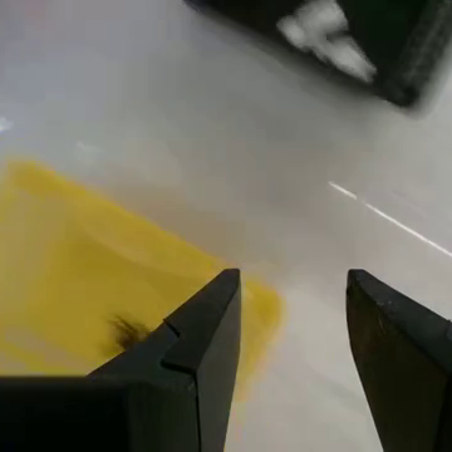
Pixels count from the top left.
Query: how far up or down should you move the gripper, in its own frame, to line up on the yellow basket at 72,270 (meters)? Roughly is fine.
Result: down 0.06 meters
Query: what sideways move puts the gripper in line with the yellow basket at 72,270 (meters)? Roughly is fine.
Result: left 0.13 meters
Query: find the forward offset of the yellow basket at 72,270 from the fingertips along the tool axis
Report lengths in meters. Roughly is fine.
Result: 0.13 meters
